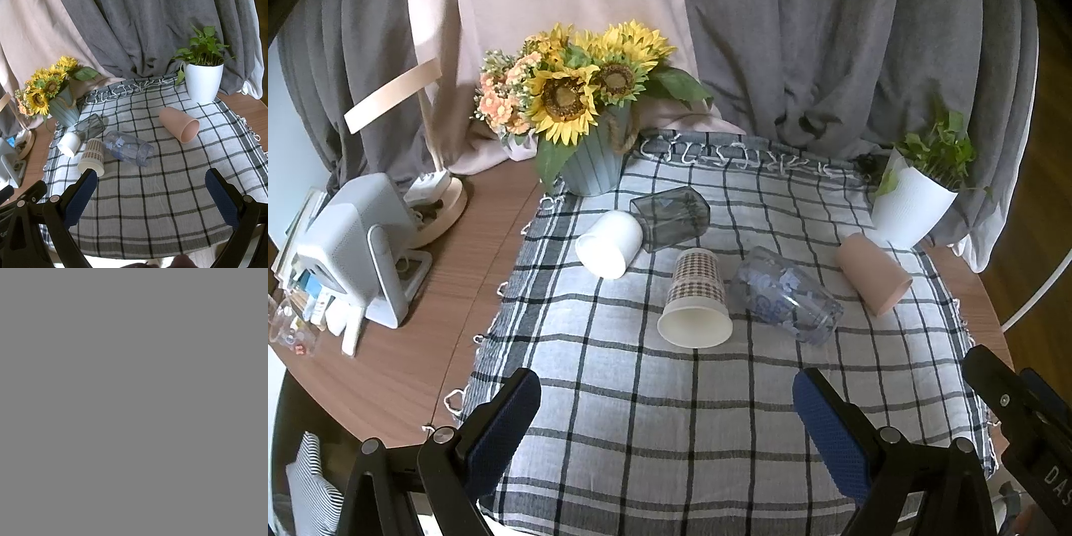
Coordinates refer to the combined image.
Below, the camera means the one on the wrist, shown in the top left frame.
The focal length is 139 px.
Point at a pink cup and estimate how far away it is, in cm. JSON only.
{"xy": [179, 124], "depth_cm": 34.7}
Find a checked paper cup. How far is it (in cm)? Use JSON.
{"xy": [92, 157], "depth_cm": 32.3}
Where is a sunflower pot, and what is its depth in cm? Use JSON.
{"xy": [65, 110], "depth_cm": 46.7}
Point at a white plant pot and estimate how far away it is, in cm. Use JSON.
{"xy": [204, 82], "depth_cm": 40.7}
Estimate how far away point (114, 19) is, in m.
0.364
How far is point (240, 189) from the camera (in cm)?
25.9
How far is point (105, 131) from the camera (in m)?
0.469
